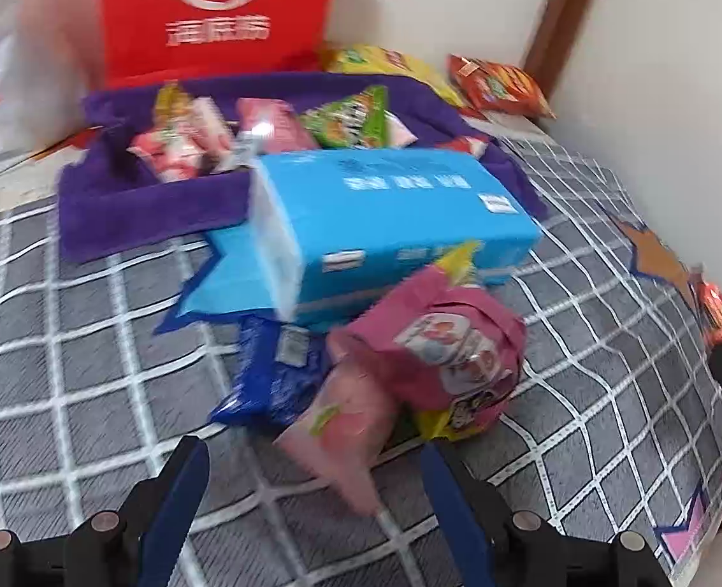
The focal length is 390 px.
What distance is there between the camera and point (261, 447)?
0.156 meters

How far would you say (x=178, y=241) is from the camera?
0.733 feet

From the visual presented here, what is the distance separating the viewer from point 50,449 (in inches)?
4.97

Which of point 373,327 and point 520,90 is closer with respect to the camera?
point 373,327

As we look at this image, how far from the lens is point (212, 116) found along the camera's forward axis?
25.1cm

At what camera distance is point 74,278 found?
0.617ft

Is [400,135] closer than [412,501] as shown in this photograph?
No

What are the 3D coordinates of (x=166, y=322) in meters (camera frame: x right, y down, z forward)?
(-0.101, 0.014, 0.186)

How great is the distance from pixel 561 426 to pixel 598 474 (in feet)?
0.138

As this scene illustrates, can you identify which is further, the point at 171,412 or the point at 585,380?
the point at 585,380

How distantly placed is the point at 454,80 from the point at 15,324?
680 mm

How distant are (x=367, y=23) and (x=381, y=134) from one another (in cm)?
30.7

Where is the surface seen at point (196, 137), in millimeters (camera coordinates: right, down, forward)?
(-108, -110, 236)

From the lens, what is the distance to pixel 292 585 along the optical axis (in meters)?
0.117

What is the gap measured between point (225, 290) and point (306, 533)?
0.134m

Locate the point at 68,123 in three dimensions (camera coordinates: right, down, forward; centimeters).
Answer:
(-28.1, -18.4, 28.5)

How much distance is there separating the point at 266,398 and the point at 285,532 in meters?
0.057

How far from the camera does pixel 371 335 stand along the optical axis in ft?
0.438

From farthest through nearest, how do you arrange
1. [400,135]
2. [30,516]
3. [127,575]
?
[400,135] > [30,516] > [127,575]

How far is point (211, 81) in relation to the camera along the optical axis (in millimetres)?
337

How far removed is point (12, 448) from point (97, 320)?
0.084 metres

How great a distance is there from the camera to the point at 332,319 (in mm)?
209

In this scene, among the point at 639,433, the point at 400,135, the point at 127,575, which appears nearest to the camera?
the point at 127,575
